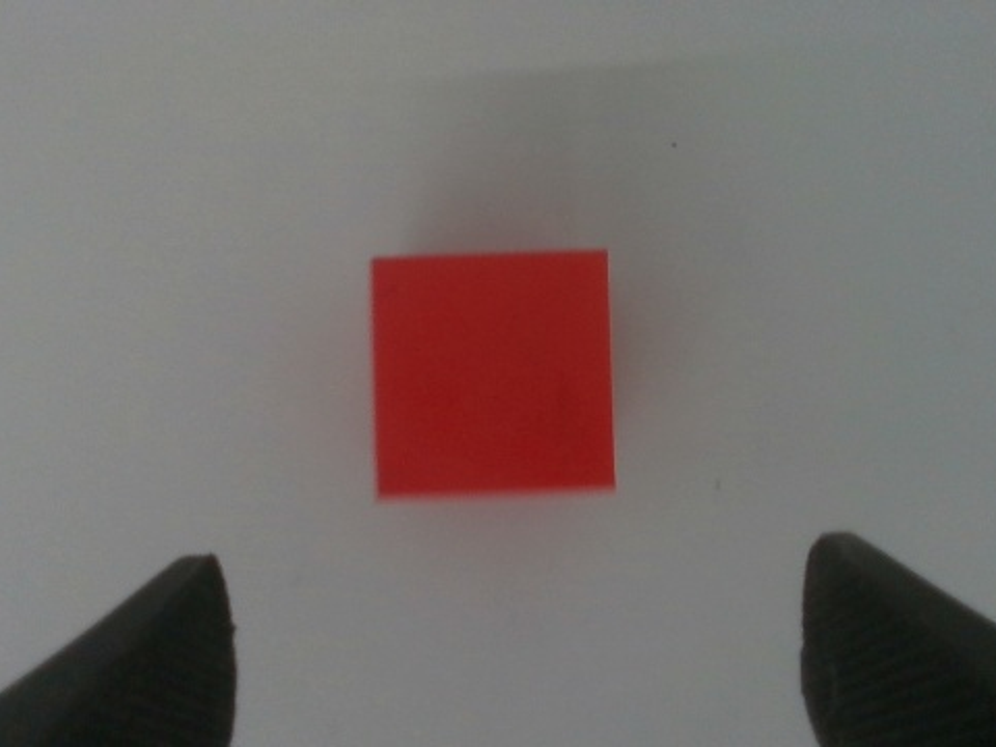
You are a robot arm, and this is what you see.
Euclidean distance to the red cube from fingertips - 8.0 cm
